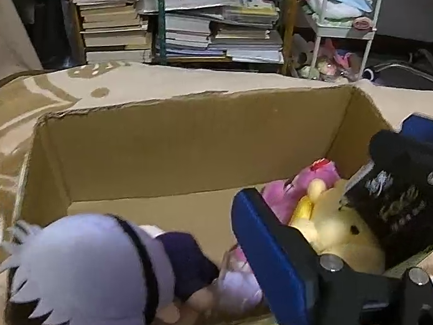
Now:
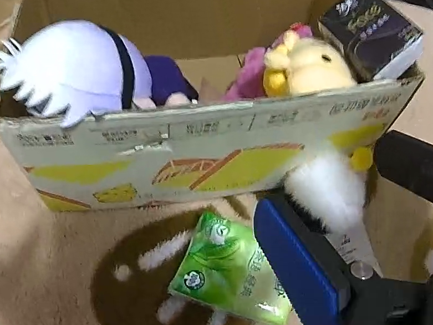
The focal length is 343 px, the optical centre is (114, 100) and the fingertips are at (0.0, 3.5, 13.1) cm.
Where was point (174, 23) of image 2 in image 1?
[192, 162]
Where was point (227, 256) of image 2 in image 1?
out of view
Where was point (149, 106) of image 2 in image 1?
[173, 317]
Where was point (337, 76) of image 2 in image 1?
[364, 250]
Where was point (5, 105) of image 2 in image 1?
[16, 313]
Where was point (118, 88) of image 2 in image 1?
[142, 307]
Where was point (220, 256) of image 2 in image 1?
out of view
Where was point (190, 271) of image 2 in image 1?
out of view
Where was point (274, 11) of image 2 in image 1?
[297, 145]
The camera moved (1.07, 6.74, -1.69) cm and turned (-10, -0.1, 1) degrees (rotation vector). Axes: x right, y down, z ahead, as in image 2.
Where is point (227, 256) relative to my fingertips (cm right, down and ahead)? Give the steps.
Match in image 1: out of view, so can't triangulate
Estimated depth: about 17.5 cm
Right of the camera: about 6.5 cm
Down from the camera: about 8.9 cm
Offset = (right, down, depth) - fingertips = (6.5, 8.9, 17.5) - (0.0, 3.5, 13.1) = (6.5, 5.4, 4.4) cm
Between the fingers? no
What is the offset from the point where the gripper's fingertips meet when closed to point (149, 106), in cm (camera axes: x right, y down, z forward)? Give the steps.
Match in image 1: (173, 317)
Lens distortion: too large to triangulate
Estimated depth: about 16.2 cm
Right of the camera = (x - centre x) * depth / focal length = (149 - 114) * 16.2 / 343 = 1.7 cm
Down from the camera = (y - centre y) * depth / focal length = (106 - 100) * 16.2 / 343 = 0.3 cm
Offset = (right, down, depth) - fingertips = (1.7, 0.3, 16.2) - (0.0, 3.5, 13.1) = (1.7, -3.2, 3.1) cm
Between the fingers? no
